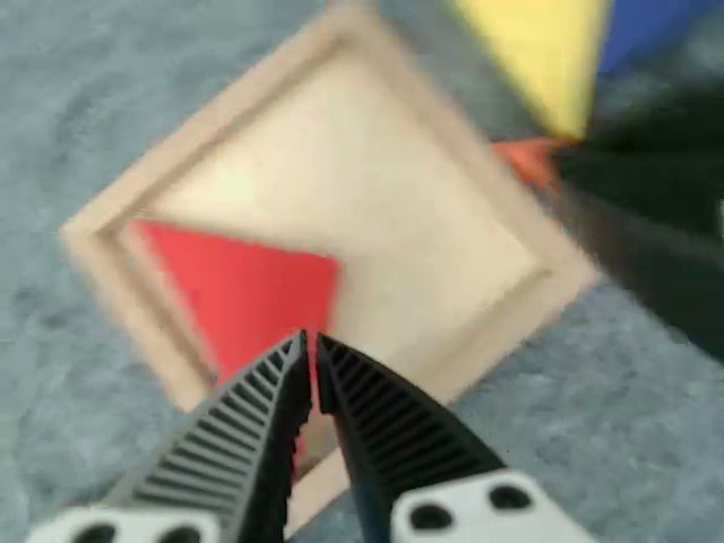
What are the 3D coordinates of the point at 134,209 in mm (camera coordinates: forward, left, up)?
(151, 64, 17)

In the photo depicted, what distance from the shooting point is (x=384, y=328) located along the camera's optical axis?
154 mm

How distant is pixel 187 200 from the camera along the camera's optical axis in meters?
0.153

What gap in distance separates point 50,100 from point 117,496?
12.4cm

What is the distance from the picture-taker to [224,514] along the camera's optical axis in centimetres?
7.6

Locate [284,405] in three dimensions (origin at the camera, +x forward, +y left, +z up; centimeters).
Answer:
(10.1, 1.3, -2.7)

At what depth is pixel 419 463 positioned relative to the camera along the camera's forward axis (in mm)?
84

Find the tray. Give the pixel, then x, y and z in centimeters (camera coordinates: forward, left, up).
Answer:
(125, 215), at (15.1, 6.6, 1.5)

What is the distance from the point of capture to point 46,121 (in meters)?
0.153

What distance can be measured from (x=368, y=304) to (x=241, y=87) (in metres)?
0.072

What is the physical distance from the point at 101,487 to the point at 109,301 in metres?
0.057

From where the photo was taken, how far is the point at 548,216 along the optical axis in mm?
148

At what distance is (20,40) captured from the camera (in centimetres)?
15.1

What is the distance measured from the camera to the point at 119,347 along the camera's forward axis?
157mm

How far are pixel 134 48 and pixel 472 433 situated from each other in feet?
0.452

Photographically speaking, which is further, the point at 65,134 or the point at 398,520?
the point at 65,134

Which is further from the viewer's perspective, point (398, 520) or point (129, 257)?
point (129, 257)

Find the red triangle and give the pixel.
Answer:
(243, 289)
